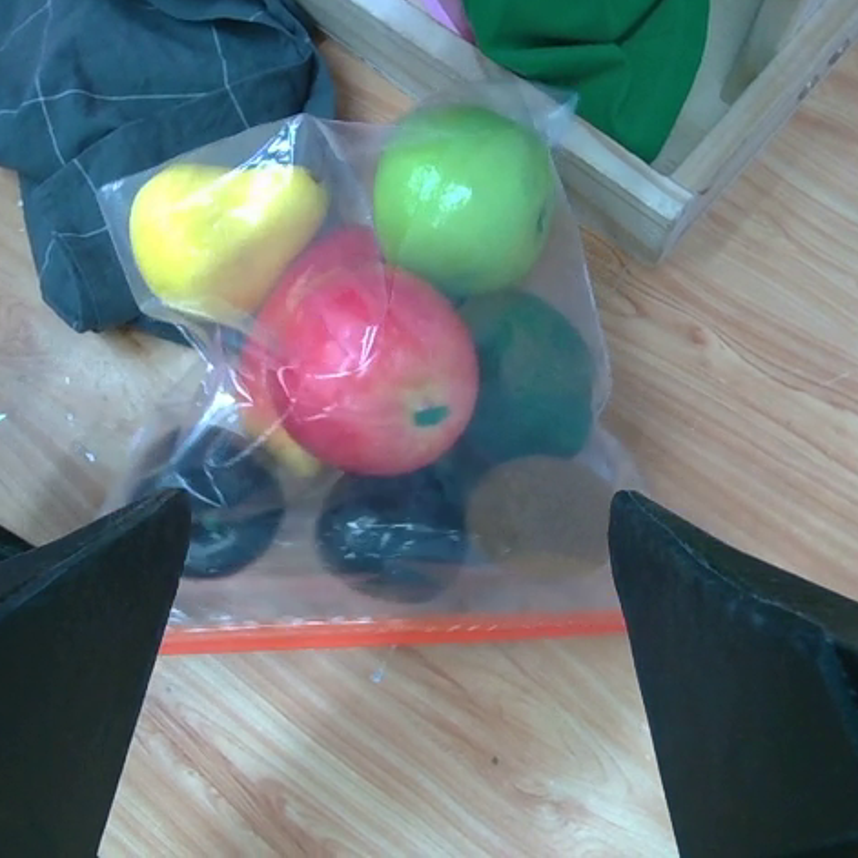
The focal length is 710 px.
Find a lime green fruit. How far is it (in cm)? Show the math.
Pixel: (465, 194)
Edge pixels: (374, 200), (554, 200)
Apparent size = 554 - 374 = 180 px
True size ~ 7.1 cm
Depth = focal length * true size / apparent size = 710 * 7.1 / 180 = 28.0 cm
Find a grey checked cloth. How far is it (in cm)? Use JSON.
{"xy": [77, 84], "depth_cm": 36.8}
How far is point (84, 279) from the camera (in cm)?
34.8
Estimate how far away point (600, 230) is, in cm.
35.8
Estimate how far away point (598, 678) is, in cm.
31.8
